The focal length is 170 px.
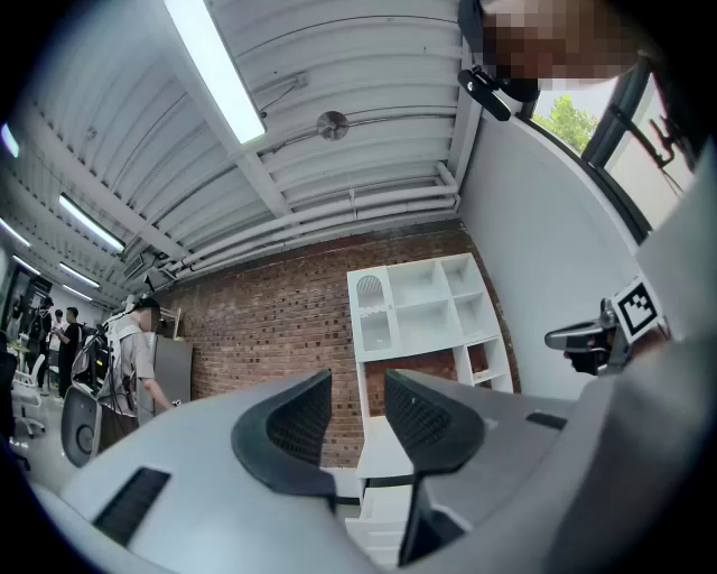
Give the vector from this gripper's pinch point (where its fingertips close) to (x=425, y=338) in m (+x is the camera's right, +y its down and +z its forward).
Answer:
(0.513, 0.354, 1.153)

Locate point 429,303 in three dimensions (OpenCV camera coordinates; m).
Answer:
(0.505, 0.119, 1.163)

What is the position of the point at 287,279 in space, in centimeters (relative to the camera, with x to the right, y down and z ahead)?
(-79.3, -7.7, 179.1)

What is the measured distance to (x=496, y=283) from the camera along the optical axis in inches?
53.35

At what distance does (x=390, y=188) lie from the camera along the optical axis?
1782 millimetres

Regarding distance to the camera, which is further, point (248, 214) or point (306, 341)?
point (248, 214)

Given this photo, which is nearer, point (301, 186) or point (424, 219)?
point (301, 186)

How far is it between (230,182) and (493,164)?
2533 millimetres

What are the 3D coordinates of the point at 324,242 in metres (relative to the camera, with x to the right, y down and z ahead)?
(-0.405, -0.511, 1.913)

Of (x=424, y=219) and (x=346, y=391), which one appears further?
(x=424, y=219)

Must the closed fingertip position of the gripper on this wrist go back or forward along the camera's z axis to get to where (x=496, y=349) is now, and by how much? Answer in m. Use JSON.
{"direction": "forward", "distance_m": 0.862}

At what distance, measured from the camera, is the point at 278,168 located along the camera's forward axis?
4.556ft

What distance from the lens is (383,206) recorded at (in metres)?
1.573

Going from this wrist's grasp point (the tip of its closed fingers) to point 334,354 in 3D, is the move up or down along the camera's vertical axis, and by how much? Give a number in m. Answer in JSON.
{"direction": "down", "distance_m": 0.534}

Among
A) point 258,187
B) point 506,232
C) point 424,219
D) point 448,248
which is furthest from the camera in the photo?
point 424,219

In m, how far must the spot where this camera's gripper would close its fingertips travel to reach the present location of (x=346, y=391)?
1.406

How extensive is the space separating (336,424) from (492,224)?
220.1 centimetres

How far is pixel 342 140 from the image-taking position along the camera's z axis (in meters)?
1.255

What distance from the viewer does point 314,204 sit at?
184.2 cm

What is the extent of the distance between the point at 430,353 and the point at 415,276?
664 mm

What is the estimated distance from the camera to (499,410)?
4.1cm

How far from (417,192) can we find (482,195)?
653 millimetres

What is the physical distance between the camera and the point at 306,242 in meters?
1.927

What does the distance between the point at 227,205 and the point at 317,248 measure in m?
1.236

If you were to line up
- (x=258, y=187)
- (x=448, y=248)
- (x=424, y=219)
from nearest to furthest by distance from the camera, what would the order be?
(x=258, y=187), (x=448, y=248), (x=424, y=219)

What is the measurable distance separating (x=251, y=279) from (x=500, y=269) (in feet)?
8.781

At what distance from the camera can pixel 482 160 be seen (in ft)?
3.718
